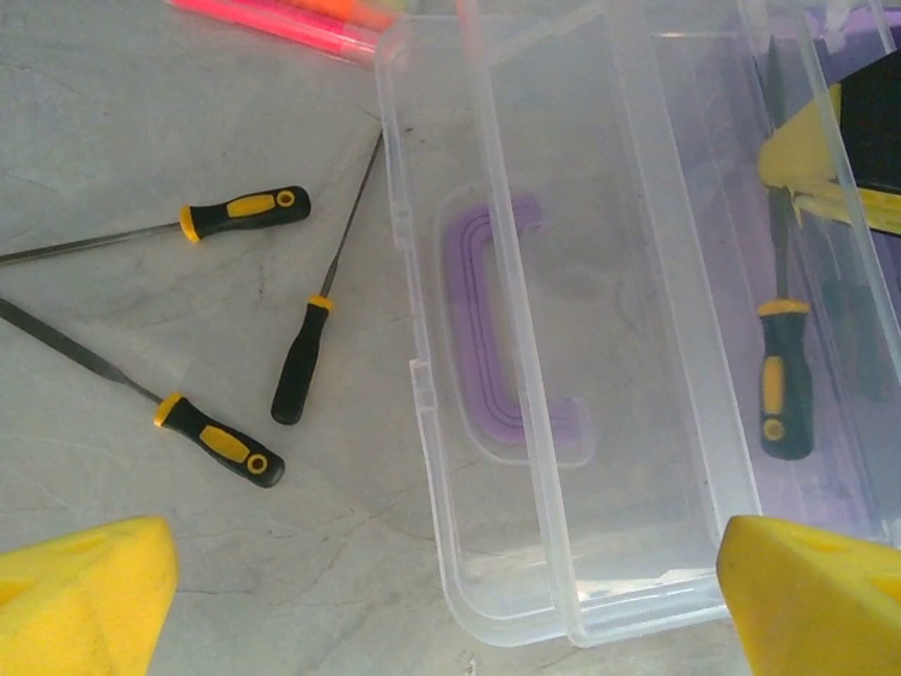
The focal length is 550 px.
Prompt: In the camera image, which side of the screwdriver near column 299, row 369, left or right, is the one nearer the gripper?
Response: right

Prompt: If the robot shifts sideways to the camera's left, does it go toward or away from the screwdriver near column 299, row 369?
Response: toward

